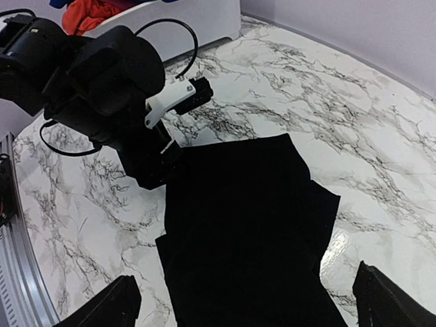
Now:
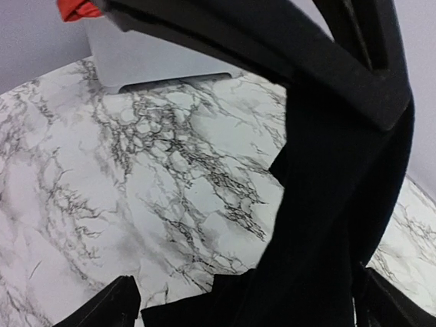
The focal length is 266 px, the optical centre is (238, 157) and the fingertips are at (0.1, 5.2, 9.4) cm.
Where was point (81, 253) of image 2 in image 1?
[115, 204]
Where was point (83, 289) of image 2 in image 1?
[116, 231]
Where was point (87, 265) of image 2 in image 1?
[119, 212]
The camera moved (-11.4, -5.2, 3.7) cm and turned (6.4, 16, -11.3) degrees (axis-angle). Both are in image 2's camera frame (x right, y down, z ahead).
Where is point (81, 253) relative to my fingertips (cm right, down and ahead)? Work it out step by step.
In image 1: (115, 204)
Lens distortion: too large to triangulate
Depth by eye ≈ 26.5 cm
Right of the camera ≈ -18.8 cm
Down from the camera ≈ 11.4 cm
From the fingertips = (right, down, depth) - fingertips = (-18.8, 11.4, 26.5) - (0.1, 5.2, 9.4) = (-18.9, 6.2, 17.1) cm
If I closed now, would that point be between the fingertips? no
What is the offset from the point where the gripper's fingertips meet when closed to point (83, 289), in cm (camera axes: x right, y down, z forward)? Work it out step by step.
In image 1: (116, 231)
Lens distortion: too large to triangulate
Depth by eye ≈ 23.8 cm
Right of the camera ≈ -17.5 cm
Down from the camera ≈ 14.8 cm
From the fingertips = (right, down, depth) - fingertips = (-17.5, 14.8, 23.8) - (0.1, 5.2, 9.4) = (-17.6, 9.6, 14.4) cm
If I closed now, would that point be between the fingertips? no
